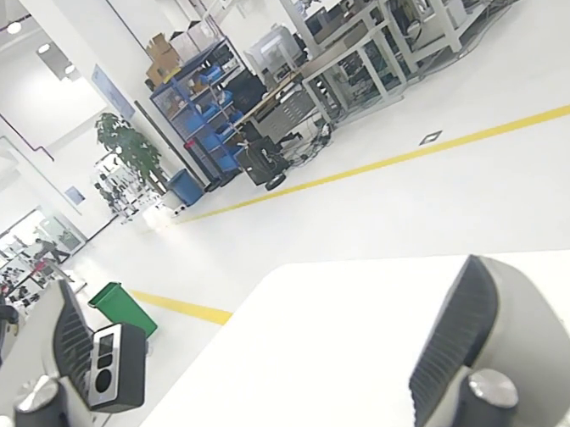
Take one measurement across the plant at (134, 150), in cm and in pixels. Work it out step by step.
Physical size ≈ 139.7 cm
Edges: (98, 117), (165, 180)
Size in pixels = √((165 − 98)² + (180 − 117)²) = 92 px
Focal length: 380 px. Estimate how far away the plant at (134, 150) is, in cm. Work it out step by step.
Depth = focal length × physical size ÷ size in pixels = 380 × 139.7 ÷ 92 = 577.0 cm
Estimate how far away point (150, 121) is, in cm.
503.1
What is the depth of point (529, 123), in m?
1.87
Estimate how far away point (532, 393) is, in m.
0.08
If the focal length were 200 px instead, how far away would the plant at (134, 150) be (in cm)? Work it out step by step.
Depth = focal length × physical size ÷ size in pixels = 200 × 139.7 ÷ 92 = 303.7 cm
